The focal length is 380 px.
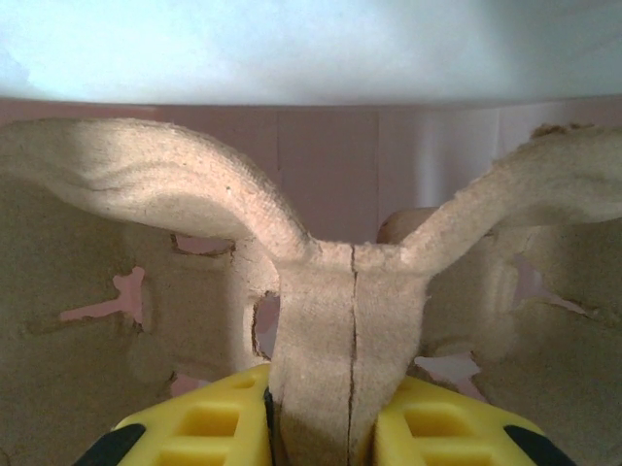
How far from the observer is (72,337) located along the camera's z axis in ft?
0.369

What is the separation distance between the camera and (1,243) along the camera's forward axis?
0.298 feet

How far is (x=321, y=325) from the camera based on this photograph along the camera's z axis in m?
0.066

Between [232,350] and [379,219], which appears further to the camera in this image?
[379,219]

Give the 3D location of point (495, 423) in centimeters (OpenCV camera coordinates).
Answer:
(2.9, 3.0, 6.1)

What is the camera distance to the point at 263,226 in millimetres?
63

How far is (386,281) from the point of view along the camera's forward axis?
0.064 m

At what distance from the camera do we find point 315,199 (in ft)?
0.805

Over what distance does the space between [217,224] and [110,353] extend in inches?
2.50

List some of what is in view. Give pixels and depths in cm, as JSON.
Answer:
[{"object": "brown pulp cup carrier", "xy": [146, 194], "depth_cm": 7.6}]

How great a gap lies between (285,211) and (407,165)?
192 millimetres

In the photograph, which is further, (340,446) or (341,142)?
(341,142)

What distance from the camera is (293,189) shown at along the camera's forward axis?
0.243 meters

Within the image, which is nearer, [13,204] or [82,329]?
[13,204]

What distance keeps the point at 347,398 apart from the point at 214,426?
0.085ft

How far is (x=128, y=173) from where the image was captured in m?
0.072

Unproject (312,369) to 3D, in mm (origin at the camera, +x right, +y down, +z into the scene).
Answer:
(0, 23, 66)

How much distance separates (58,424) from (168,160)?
91 millimetres
